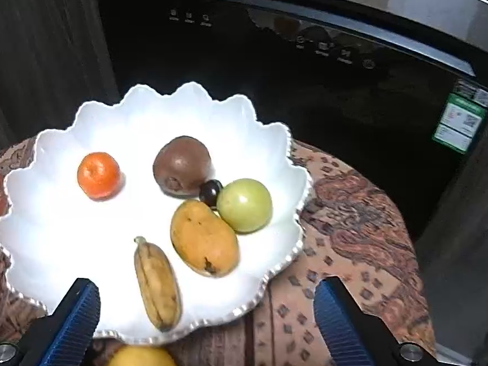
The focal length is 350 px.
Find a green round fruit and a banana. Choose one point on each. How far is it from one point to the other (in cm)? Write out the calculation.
Green round fruit: pixel (243, 203), depth ≈ 29.5 cm
Banana: pixel (155, 274), depth ≈ 26.9 cm
Offset across the image ≈ 9.1 cm
Depth offset = 29.5 - 26.9 = 2.6 cm
Total distance = sqrt(offset across the image^2 + depth offset^2) = sqrt(9.1^2 + 2.6^2) = 9.5 cm
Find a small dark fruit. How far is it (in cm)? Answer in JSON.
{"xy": [208, 190], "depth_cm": 33.0}
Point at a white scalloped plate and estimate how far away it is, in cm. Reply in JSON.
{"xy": [55, 236], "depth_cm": 32.5}
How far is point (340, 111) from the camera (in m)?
0.401
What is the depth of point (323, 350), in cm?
24.9
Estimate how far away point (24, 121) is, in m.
0.555
